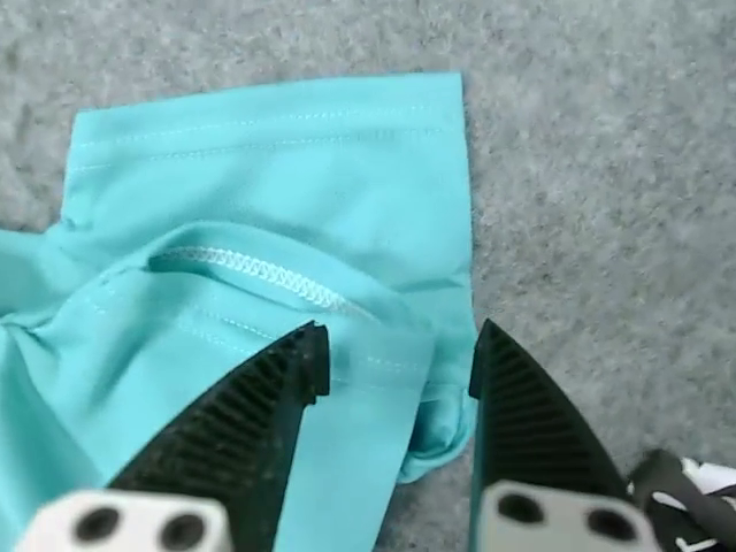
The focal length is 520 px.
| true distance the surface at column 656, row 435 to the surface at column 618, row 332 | 43 mm |
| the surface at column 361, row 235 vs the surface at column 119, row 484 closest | the surface at column 119, row 484 |
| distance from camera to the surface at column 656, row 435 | 186 mm |
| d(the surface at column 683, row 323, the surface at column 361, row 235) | 112 mm |
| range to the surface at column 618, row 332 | 176 mm |
